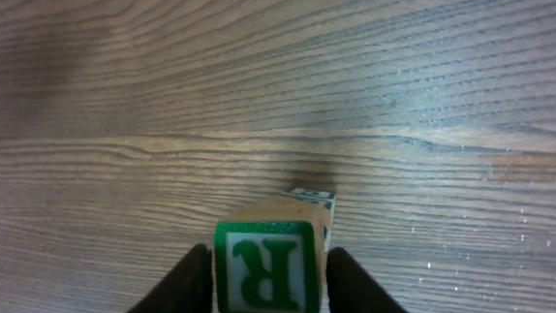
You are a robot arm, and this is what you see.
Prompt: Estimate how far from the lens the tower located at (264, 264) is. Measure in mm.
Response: 84 millimeters

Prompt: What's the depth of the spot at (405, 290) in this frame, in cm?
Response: 19.5 centimeters

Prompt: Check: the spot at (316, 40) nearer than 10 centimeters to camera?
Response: no

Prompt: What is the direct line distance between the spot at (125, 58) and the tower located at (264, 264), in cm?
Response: 22.1 centimeters

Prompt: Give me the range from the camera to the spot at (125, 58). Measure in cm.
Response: 24.0 centimeters

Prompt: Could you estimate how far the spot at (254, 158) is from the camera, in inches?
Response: 8.5 inches

